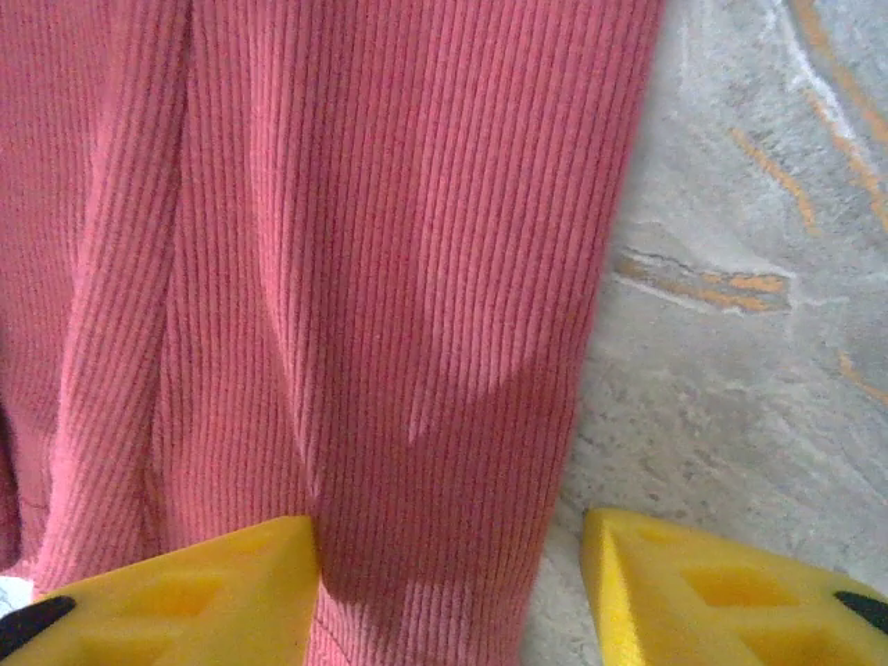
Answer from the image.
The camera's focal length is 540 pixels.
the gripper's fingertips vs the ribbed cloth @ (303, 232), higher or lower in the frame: lower
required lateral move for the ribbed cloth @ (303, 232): left
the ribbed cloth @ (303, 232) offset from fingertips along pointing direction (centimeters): 1.6
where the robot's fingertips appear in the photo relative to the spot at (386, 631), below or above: above
